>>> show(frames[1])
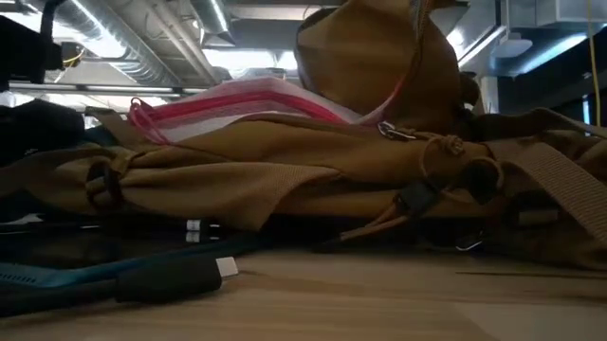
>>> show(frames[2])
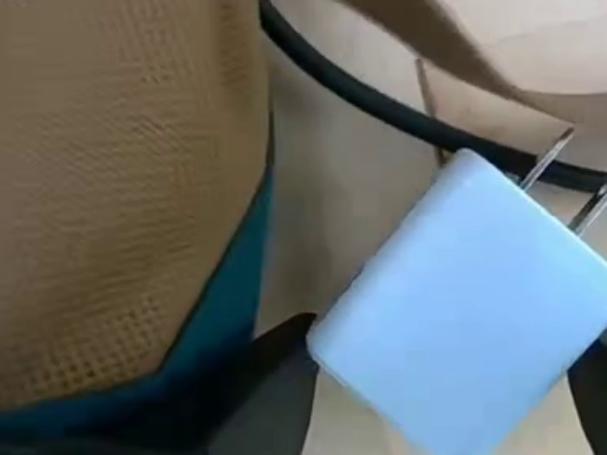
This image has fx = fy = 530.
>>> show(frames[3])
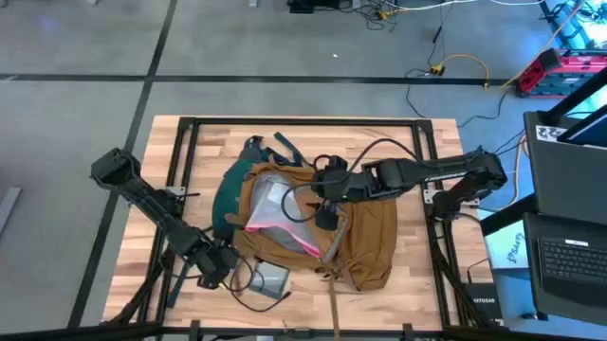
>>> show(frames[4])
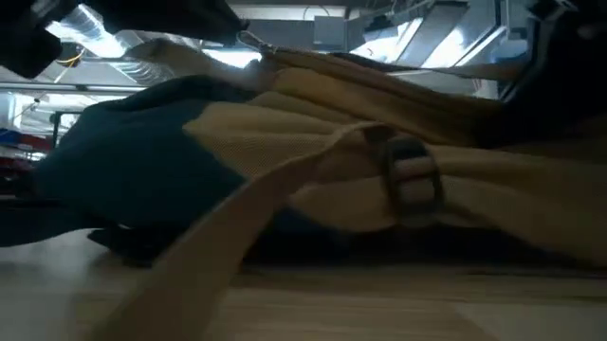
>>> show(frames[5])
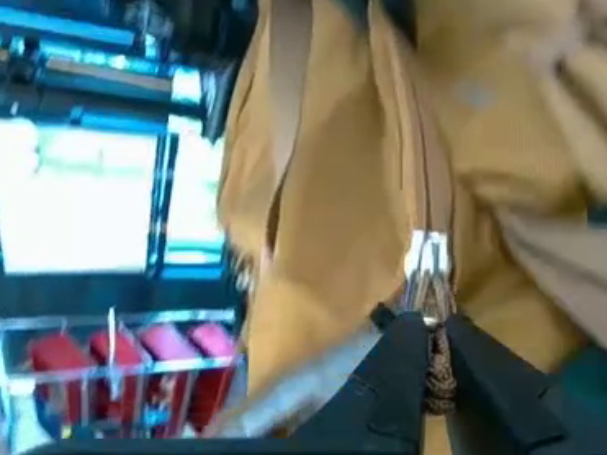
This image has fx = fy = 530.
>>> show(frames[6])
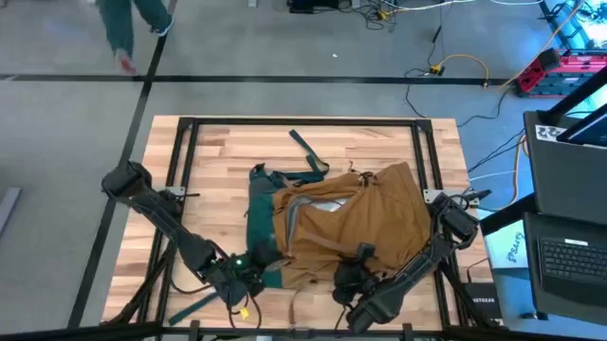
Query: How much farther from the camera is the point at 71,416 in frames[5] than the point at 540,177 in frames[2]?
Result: 373.6 cm
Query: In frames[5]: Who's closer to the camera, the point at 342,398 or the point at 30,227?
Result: the point at 342,398
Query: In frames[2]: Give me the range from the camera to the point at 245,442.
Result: around 7.5 cm
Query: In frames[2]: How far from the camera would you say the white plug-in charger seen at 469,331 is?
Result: around 8.0 cm
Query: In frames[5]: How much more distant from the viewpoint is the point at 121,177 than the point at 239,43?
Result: around 301.3 cm
